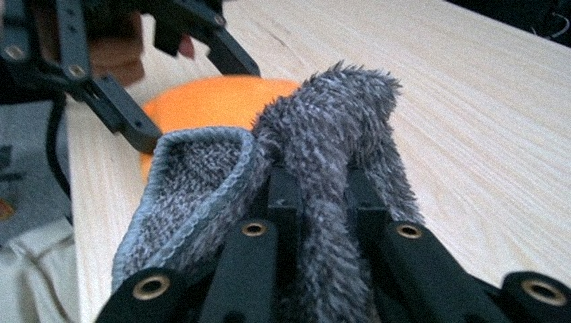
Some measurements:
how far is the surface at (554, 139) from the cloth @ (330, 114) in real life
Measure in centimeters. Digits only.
29.3
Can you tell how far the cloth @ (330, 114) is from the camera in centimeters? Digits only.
8.6
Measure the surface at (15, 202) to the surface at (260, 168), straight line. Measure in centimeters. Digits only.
137.7
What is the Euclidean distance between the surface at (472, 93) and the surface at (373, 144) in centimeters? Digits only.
29.0
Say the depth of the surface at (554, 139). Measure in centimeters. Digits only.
26.5
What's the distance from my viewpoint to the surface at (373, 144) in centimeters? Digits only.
9.4
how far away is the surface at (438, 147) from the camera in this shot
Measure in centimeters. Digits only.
25.7
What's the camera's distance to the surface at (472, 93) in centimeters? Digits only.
31.5
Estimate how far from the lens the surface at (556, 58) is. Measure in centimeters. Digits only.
37.2
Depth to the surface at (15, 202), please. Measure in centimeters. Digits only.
105.6
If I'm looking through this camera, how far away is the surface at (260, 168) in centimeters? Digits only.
9.1
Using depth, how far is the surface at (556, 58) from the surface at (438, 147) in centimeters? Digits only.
26.8
